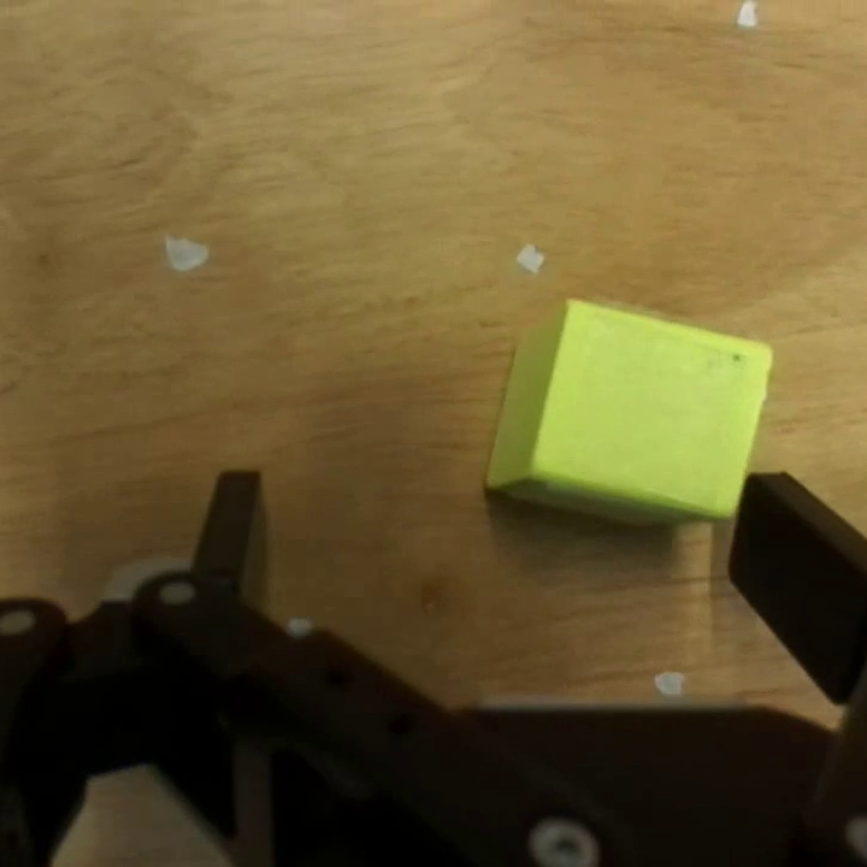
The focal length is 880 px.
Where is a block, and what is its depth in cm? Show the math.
Location: (646, 416)
Edge pixels: (506, 389), (752, 447)
Size in pixels = √((752 - 506)² + (447 - 389)²) = 253 px
Actual size ≈ 4.3 cm
Distance = focal length × actual size / size in pixels = 880 × 4.3 / 253 = 15.0 cm
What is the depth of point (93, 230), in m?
0.167
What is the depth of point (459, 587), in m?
0.175
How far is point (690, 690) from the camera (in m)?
0.179
